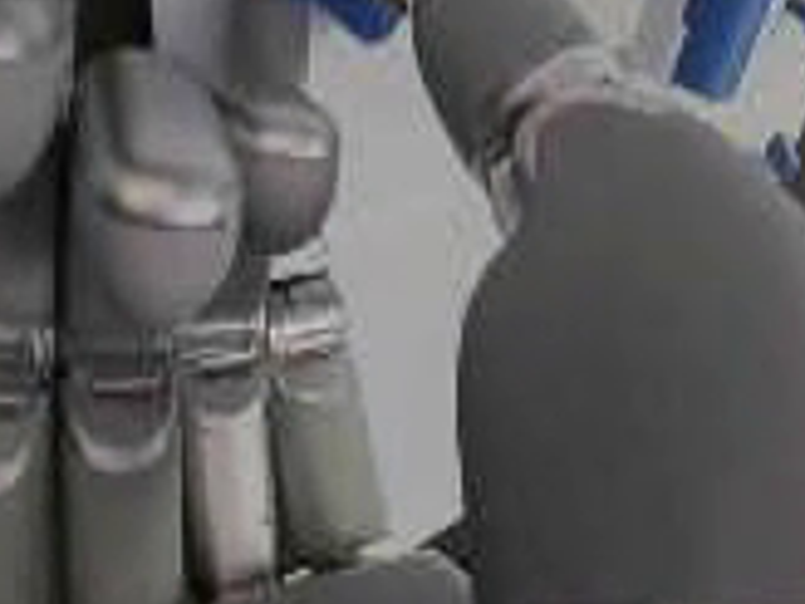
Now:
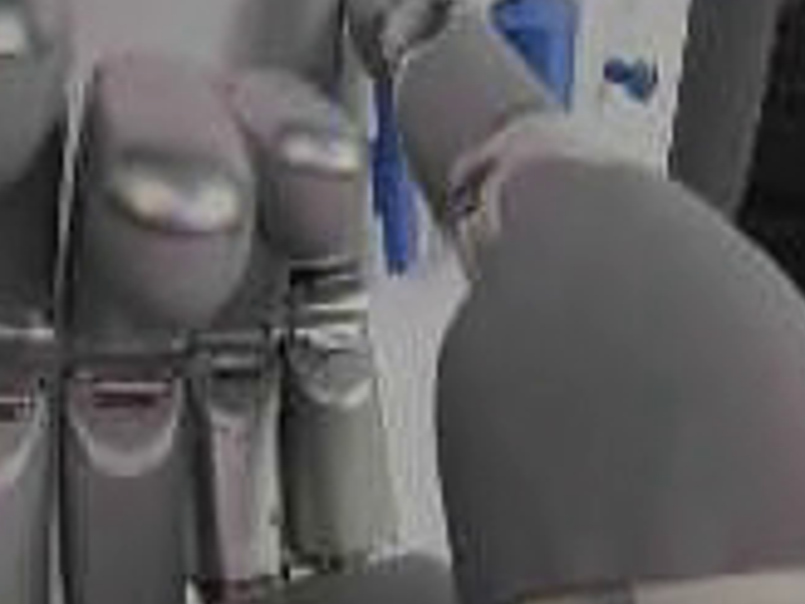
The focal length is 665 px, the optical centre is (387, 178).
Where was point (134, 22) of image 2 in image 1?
out of view
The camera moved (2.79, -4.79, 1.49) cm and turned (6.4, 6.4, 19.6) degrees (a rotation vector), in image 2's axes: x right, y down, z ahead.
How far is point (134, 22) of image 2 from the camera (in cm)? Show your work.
Match in image 1: out of view, so can't triangulate
Depth ≈ 11.1 cm
